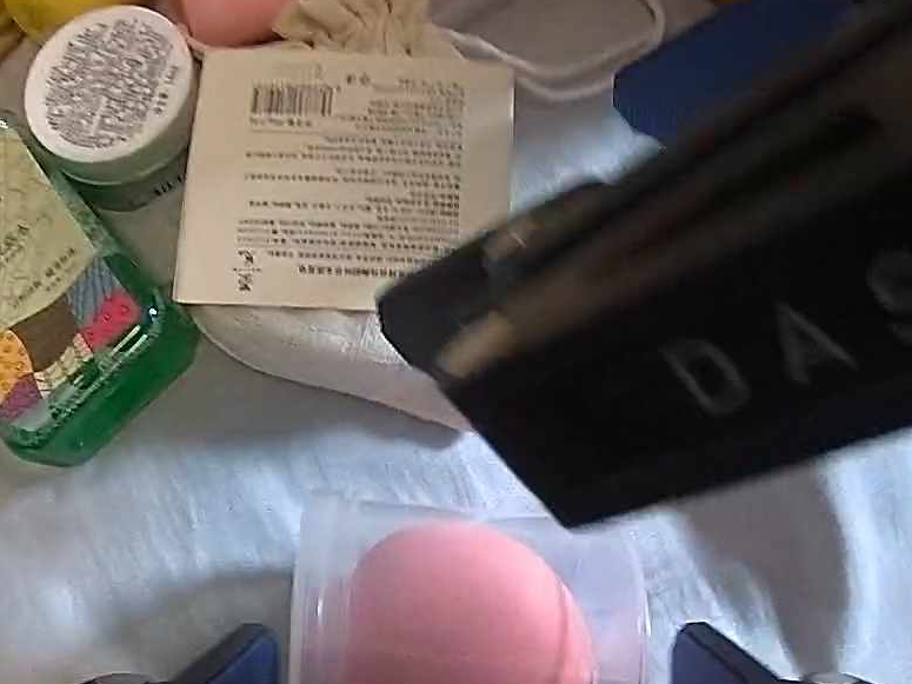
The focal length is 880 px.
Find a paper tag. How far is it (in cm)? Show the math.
Pixel: (335, 174)
Edges: (190, 173), (508, 187)
Apparent size = √((508 - 190)² + (187 - 173)²) = 318 px
Actual size ≈ 6.6 cm
Depth = focal length × actual size / apparent size = 880 × 6.6 / 318 = 18.3 cm
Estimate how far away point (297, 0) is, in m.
0.172
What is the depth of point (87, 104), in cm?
16.8
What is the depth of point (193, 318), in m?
0.176
